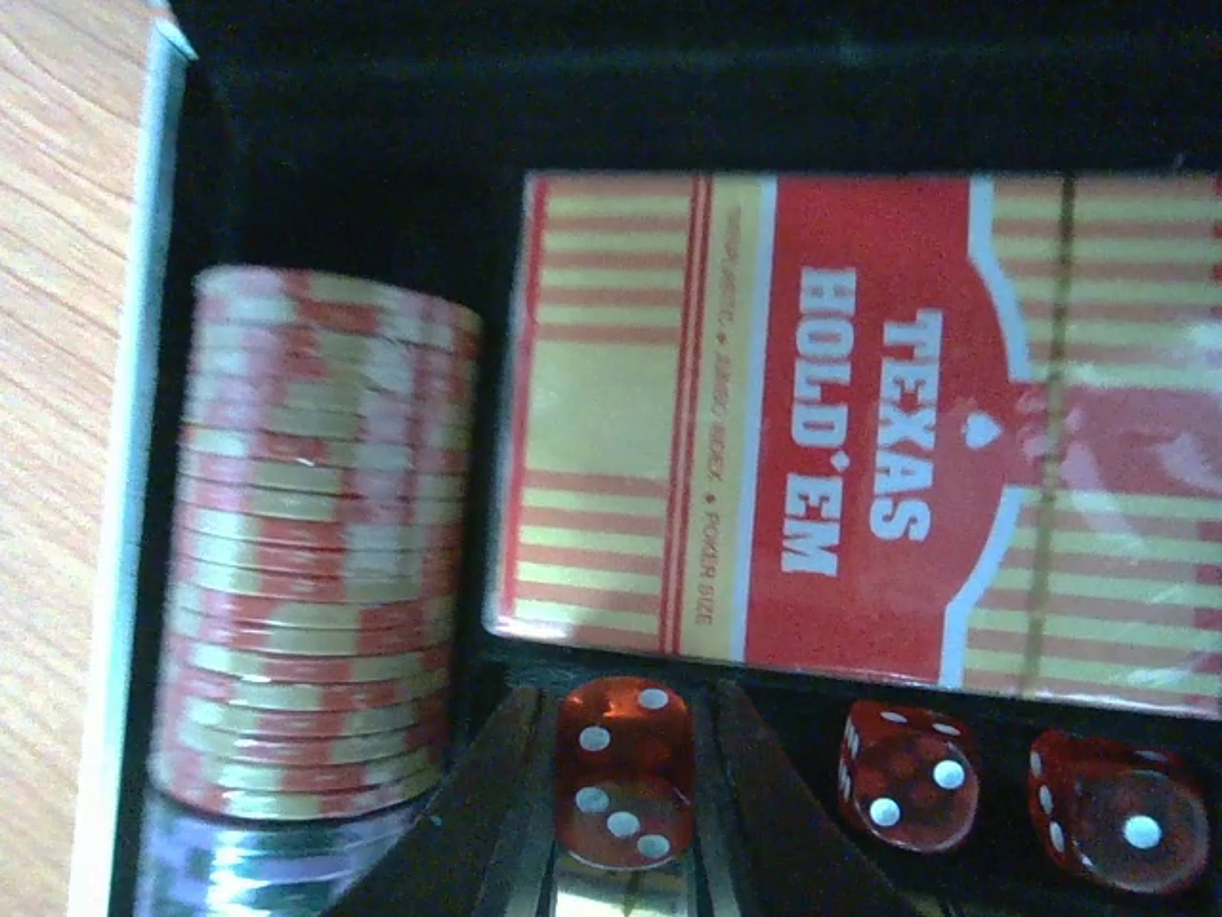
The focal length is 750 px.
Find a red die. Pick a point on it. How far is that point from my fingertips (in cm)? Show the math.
Where the fingertips would meet: at (620, 722), depth ≈ 9.5 cm
Red die: at (909, 778), depth ≈ 9.8 cm
Forward = object depth − fingertip depth = 9.8 − 9.5 = 0.3 cm
Right of the fingertips ≈ 3.8 cm
Down from the fingertips ≈ 0.9 cm
Distance = √(forward² + right² + down²) = √(0.3² + 3.8² + 0.9²) = 3.9 cm
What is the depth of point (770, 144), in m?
0.096
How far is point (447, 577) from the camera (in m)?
0.105
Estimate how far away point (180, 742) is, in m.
0.094
